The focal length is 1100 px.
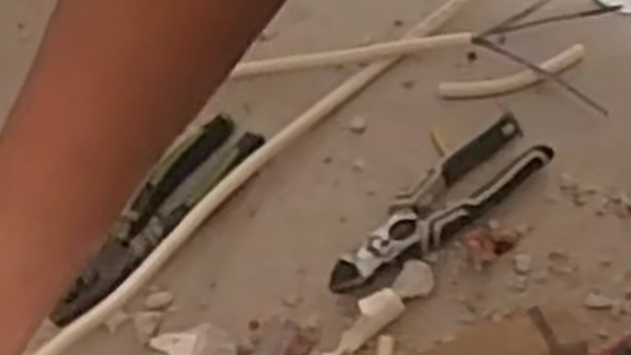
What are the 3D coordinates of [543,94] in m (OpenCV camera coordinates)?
(0.172, -0.063, 0.821)

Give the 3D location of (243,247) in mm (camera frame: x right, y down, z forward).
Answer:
(-49, 49, 770)

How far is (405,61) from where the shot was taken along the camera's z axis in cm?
83.7

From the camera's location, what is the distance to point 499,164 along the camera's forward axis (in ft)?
2.55

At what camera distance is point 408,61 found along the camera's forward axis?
0.84 m

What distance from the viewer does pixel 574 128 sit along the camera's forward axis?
0.81m

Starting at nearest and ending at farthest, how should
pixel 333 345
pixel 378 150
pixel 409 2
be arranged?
1. pixel 333 345
2. pixel 378 150
3. pixel 409 2

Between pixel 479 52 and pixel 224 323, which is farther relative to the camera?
pixel 479 52

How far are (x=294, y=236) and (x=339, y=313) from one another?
7.0cm

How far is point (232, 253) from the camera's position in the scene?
0.77 m

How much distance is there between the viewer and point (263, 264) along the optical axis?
762 mm

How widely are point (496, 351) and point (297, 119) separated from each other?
9.76 inches

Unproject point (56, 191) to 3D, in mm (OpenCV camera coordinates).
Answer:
(-87, 5, 387)

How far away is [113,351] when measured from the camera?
0.74m

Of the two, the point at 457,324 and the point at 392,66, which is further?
the point at 392,66

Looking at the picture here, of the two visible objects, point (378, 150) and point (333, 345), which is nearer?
point (333, 345)

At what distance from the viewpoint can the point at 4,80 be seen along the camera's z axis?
0.88m

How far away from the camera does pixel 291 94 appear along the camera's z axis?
0.83 metres

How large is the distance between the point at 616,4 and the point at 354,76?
0.23m

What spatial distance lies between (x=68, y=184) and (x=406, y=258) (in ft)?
1.27

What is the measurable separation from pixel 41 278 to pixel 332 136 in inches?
17.53

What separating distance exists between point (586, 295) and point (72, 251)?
17.04 inches

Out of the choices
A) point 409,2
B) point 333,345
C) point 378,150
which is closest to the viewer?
point 333,345
